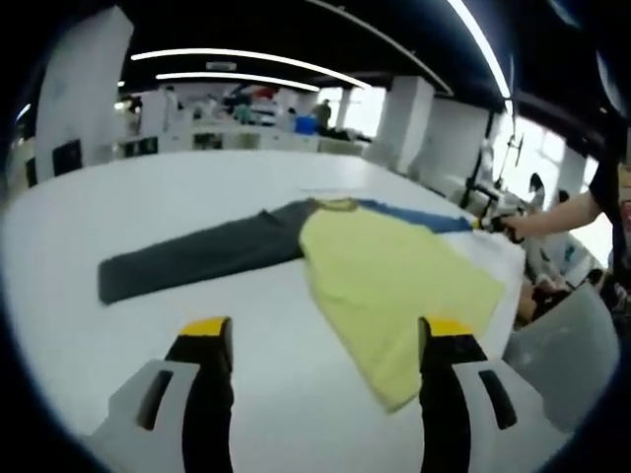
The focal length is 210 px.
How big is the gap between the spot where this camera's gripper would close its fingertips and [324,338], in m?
0.090

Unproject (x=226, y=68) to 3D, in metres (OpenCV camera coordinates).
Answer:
(-2.731, -4.541, 4.037)

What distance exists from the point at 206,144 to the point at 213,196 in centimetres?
456.8

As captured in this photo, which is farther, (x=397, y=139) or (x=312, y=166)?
(x=397, y=139)

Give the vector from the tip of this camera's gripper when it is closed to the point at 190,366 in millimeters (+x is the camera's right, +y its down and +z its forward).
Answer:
(-48, 1, -69)

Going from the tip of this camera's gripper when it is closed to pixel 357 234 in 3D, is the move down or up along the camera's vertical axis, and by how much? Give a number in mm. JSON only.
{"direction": "up", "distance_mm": 45}

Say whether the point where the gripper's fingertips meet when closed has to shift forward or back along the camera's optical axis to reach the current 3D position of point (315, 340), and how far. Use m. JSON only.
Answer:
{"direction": "forward", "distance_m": 0.065}

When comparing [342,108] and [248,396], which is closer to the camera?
[248,396]

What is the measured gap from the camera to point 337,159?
1159 millimetres

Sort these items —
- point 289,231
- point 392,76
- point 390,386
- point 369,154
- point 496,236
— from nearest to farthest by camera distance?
point 390,386, point 289,231, point 496,236, point 369,154, point 392,76

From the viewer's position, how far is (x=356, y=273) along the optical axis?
29.4 cm

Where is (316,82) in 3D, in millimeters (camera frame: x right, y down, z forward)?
(-226, -4664, 5362)

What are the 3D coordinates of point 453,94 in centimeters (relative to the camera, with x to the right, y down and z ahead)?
(304.3, -324.3, 345.3)

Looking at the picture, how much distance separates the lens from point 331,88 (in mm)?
5452

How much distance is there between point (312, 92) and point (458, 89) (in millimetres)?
4363

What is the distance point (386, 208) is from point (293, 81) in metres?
6.501

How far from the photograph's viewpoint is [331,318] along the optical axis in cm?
21.7

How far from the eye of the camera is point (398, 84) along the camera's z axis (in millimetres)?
3633

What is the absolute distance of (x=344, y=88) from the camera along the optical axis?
17.279 feet

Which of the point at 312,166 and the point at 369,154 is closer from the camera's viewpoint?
the point at 312,166

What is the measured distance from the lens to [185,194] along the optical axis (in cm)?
41.1

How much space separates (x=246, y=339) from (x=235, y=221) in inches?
9.28

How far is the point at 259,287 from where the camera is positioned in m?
0.237

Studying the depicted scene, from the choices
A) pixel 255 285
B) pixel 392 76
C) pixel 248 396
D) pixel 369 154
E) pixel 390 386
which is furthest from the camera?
pixel 392 76

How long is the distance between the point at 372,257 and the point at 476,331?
0.693ft

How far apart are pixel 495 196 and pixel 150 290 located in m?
1.221

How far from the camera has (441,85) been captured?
324.7 centimetres
